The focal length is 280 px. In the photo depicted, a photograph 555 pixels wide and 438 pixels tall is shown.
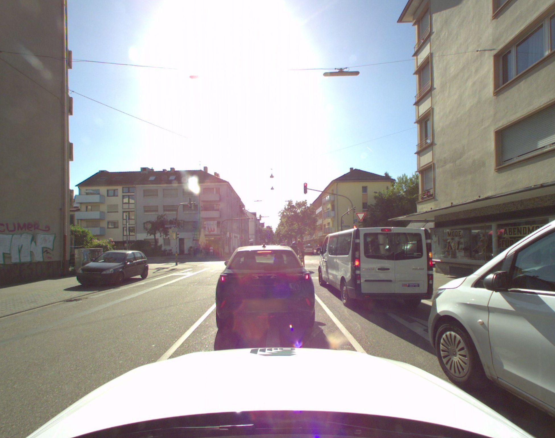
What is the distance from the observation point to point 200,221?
47.0 m

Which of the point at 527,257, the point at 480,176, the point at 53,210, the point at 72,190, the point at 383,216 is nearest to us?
the point at 527,257

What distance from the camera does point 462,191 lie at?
40.2 ft

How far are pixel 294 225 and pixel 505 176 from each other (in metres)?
51.0

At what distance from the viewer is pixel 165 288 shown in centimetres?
997

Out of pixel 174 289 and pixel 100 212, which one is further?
pixel 100 212

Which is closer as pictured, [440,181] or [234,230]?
[440,181]

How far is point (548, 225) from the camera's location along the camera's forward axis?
7.55ft

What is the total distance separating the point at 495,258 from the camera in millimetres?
2692

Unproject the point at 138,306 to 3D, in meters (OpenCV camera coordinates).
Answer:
(-3.67, 2.26, 6.95)

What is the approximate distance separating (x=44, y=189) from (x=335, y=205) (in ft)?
134

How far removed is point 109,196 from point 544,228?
2168 inches

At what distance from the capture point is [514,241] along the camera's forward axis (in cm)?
249

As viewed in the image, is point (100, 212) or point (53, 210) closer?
point (53, 210)

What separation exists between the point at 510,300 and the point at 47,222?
56.0ft

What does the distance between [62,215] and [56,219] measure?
0.44 metres

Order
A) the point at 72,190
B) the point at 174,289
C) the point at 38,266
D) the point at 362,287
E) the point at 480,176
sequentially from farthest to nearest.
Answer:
the point at 72,190 > the point at 38,266 > the point at 480,176 > the point at 174,289 > the point at 362,287

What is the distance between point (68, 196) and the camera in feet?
48.0

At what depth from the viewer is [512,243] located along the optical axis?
2.55 metres

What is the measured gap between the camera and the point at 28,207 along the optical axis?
12107 mm

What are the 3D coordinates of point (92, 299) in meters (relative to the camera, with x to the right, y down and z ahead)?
(-5.75, 2.46, 8.19)

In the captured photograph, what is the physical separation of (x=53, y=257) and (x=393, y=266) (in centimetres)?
1555

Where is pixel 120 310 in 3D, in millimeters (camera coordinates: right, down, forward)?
(-3864, 2231, 6487)
